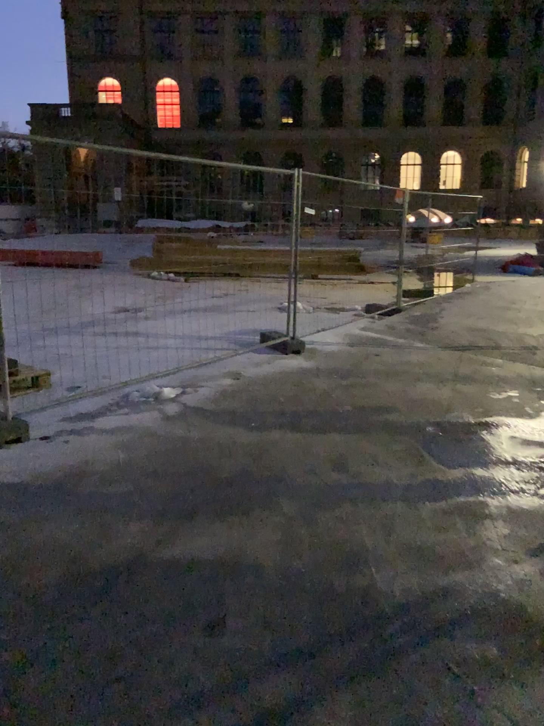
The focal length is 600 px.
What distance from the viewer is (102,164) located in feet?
14.1

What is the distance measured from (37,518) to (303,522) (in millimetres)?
1330

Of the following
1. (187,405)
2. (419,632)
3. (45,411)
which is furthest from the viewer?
(187,405)

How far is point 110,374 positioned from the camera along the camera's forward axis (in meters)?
4.77

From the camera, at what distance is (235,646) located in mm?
2152

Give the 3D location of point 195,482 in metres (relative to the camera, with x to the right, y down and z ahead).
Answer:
(-0.43, 0.73, 3.47)

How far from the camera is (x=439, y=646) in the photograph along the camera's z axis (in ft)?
7.16

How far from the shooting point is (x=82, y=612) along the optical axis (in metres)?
2.30

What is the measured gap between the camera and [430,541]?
290cm

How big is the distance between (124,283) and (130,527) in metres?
2.28

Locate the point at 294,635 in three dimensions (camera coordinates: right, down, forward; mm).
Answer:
(88, 1030, 2217)

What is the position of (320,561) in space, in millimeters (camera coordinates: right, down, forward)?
(221, 923, 2697)

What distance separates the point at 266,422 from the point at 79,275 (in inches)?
67.6

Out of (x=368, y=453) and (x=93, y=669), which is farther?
(x=368, y=453)

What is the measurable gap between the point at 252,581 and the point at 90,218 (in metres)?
2.88

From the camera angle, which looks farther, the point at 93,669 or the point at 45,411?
the point at 45,411

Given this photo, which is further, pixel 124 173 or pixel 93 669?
pixel 124 173

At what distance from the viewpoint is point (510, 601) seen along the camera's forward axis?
96.9 inches

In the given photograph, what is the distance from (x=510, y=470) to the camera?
3.72m

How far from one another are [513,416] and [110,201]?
345cm

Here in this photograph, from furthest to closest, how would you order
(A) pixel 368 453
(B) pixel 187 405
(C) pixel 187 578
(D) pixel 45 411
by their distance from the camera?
(B) pixel 187 405 → (D) pixel 45 411 → (A) pixel 368 453 → (C) pixel 187 578

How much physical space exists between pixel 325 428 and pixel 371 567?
179 centimetres

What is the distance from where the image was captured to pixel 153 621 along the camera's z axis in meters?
2.27
